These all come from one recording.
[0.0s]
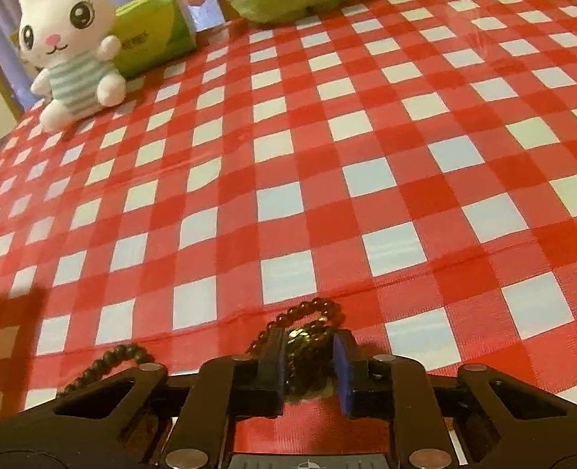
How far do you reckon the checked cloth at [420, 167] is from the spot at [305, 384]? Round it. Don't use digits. fourteen centimetres
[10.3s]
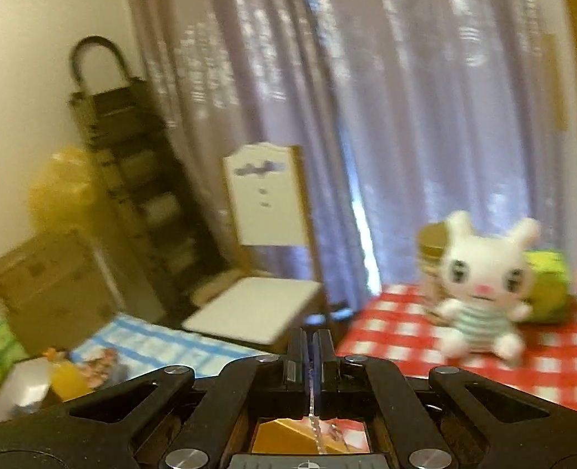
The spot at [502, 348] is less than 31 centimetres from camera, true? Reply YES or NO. NO
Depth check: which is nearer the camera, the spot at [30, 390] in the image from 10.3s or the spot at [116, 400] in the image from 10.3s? the spot at [116, 400] in the image from 10.3s
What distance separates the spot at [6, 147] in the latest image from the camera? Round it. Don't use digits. one hundred fifty-four centimetres
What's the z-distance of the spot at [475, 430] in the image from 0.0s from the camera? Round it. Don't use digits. seven centimetres
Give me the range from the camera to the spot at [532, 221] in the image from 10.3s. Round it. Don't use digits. forty-six centimetres
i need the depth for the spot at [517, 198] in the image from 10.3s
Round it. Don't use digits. one hundred thirty-two centimetres
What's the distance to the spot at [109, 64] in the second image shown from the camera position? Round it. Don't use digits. one hundred ninety-nine centimetres
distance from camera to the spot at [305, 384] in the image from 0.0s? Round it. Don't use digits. sixteen centimetres
